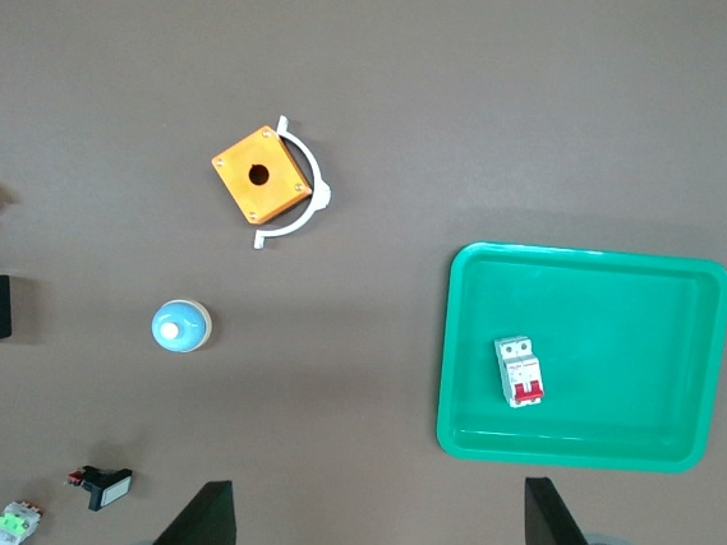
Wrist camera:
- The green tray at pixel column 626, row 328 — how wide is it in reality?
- 12.9 inches
